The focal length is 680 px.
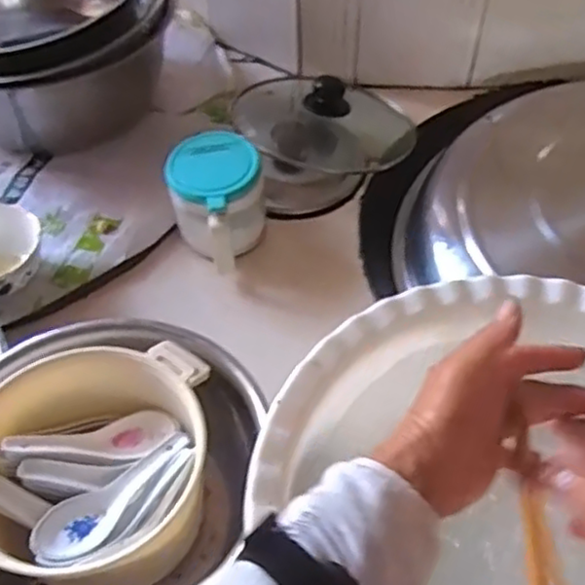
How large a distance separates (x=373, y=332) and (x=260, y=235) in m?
0.280

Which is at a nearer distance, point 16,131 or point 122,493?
point 122,493

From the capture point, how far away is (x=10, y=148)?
0.875 metres

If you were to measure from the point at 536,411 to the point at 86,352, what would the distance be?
0.338 metres

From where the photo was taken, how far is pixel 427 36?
2.964 ft

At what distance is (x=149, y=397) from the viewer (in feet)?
1.837

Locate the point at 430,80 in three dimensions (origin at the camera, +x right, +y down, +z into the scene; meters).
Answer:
(0.187, -0.280, 0.946)

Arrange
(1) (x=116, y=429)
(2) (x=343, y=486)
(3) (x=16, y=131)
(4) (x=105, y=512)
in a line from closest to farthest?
(2) (x=343, y=486)
(4) (x=105, y=512)
(1) (x=116, y=429)
(3) (x=16, y=131)

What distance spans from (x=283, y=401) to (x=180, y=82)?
24.39 inches

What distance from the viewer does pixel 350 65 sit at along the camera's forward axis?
94.5cm

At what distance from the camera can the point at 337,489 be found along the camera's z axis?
318mm

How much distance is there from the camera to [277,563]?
11.35 inches

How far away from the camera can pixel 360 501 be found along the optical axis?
312mm

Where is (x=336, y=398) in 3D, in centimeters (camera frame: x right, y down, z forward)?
(3.4, 8.3, 51.8)

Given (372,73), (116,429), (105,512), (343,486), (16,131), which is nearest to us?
(343,486)

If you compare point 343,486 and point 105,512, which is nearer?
point 343,486

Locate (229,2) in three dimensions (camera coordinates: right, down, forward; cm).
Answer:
(-8.7, -40.5, 102.1)

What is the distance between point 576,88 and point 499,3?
0.479 ft

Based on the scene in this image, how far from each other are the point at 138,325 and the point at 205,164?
0.230 m

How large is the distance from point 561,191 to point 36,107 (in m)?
0.588

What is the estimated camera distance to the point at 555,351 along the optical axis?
0.402 meters

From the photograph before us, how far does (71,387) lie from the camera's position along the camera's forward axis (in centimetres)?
53.5
